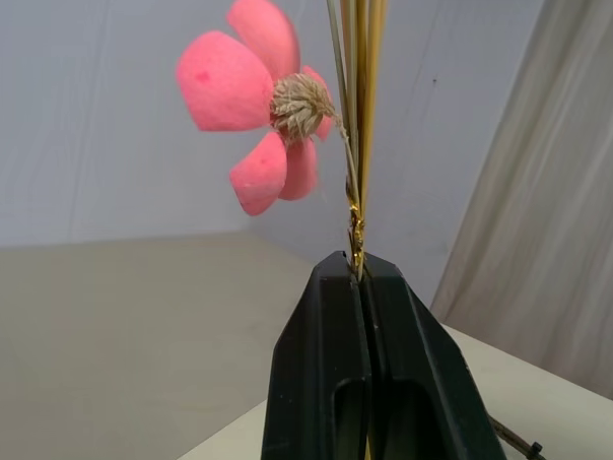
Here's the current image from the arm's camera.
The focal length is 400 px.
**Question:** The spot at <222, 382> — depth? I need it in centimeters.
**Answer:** Maybe 39.4 centimeters.

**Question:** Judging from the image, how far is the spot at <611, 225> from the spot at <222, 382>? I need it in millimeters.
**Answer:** Approximately 1108 millimeters.

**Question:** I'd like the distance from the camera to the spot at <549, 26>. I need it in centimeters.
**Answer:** It's 112.6 centimeters away.

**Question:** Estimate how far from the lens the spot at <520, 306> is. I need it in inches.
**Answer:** Roughly 46.4 inches.

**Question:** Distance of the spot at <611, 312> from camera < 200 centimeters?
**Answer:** Yes

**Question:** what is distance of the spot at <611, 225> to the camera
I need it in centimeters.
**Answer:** Close to 103.2 centimeters.

